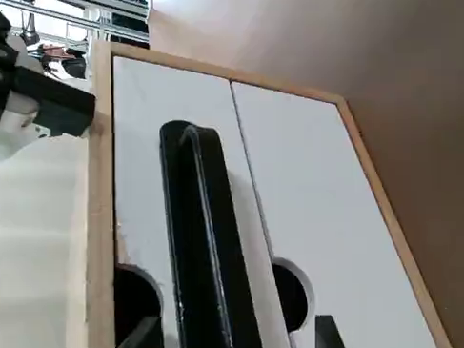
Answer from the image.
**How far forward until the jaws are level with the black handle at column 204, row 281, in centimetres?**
around 1.4 centimetres

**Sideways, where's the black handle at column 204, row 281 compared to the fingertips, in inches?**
left by 0.7 inches

